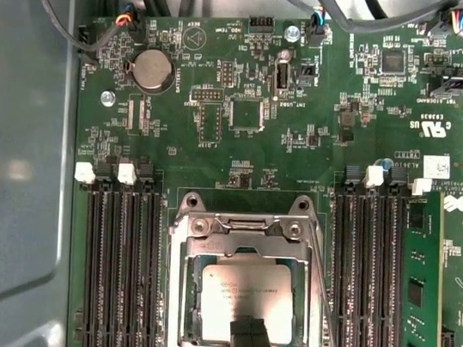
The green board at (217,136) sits 174 millimetres from the camera.
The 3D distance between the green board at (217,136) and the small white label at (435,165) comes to 110 millimetres.
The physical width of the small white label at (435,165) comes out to 13 millimetres.
